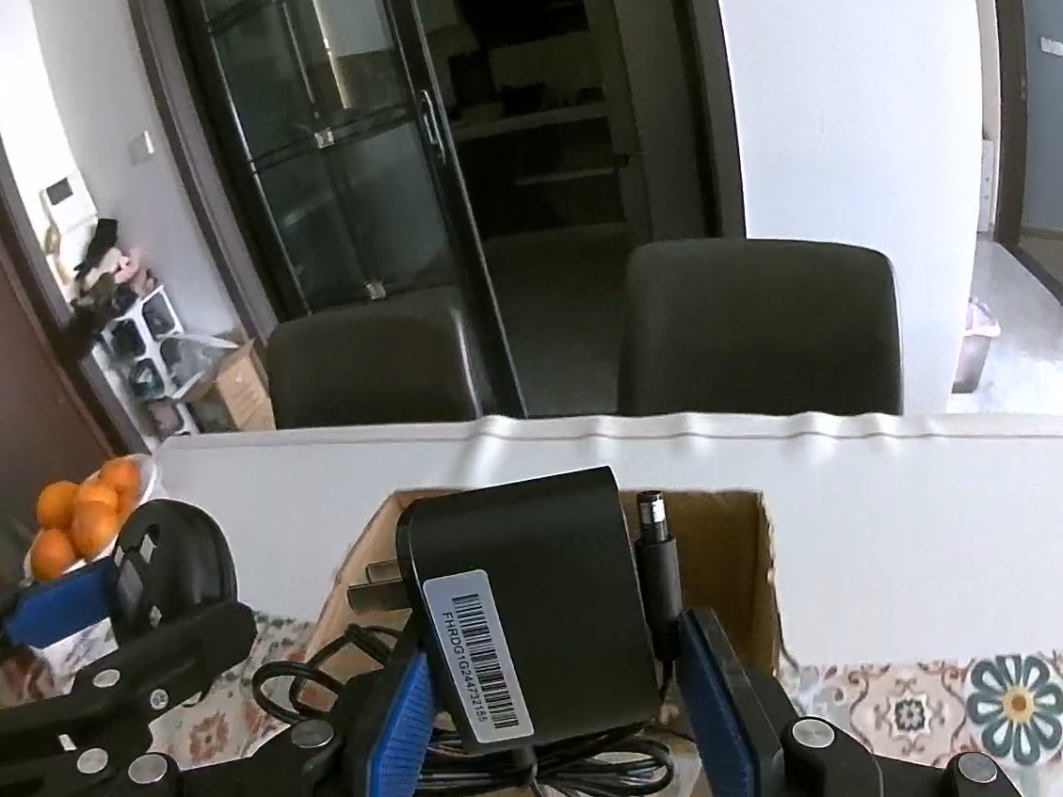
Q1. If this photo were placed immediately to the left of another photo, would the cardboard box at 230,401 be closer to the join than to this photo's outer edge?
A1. no

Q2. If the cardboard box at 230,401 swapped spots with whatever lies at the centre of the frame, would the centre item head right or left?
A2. left

